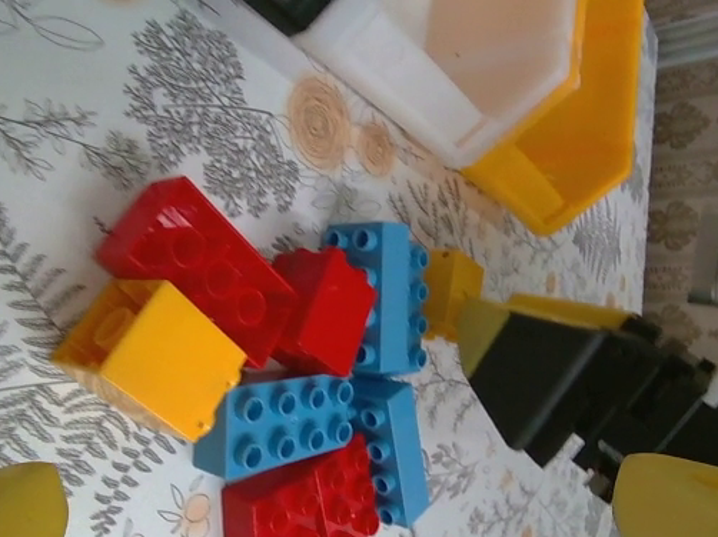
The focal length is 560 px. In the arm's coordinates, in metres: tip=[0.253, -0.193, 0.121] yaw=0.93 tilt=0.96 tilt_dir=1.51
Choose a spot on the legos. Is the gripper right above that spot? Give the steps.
Legos: pixel (295, 423)
Going straight down, the gripper lands at: (58, 404)
Error right in the image ≈ 0.079 m
Error up in the image ≈ -0.017 m
Image right, in the arm's axes = (cos(yaw), sin(yaw)) = (cos(0.93), sin(0.93)) = (0.598, 0.802)
Image up, in the arm's axes = (-sin(yaw), cos(yaw)) = (-0.802, 0.598)
Move = error right * image right + error up * image up = 0.079 * (0.598, 0.802) + (-0.017) * (-0.802, 0.598) = (0.061, 0.053) m
Target = tip + move = (0.253, -0.193) + (0.061, 0.053) = (0.314, -0.140) m
Length of the move = sqrt(0.061^2 + 0.053^2) = 0.081 m
Lined up (within 0.02 m)? 0.081 >= 0.02, so no
